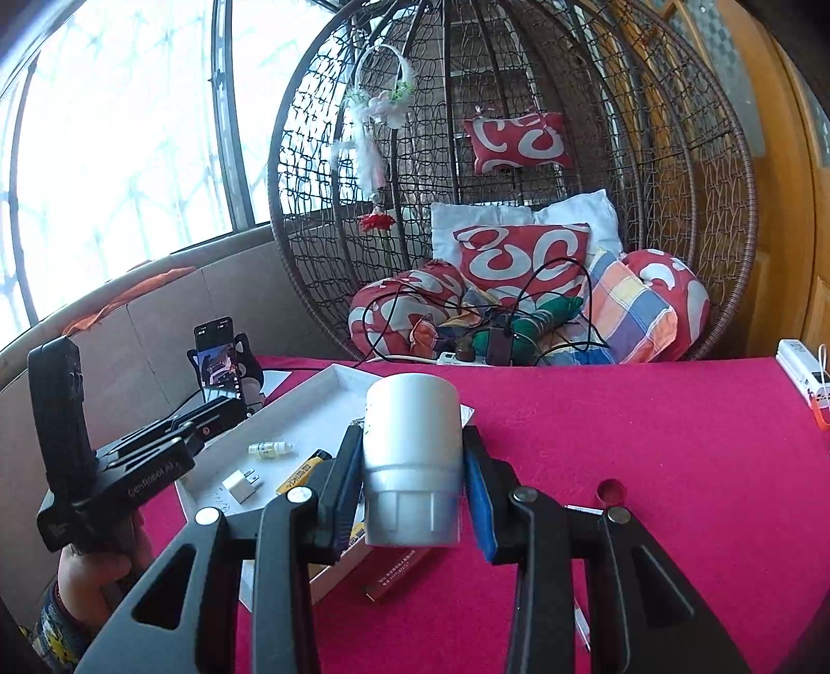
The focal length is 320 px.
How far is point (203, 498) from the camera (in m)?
0.31
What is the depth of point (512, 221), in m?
0.89
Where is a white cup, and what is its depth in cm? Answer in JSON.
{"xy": [412, 458], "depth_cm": 9.4}
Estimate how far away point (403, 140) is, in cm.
81.8
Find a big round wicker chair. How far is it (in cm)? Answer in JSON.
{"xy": [519, 181], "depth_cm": 89.8}
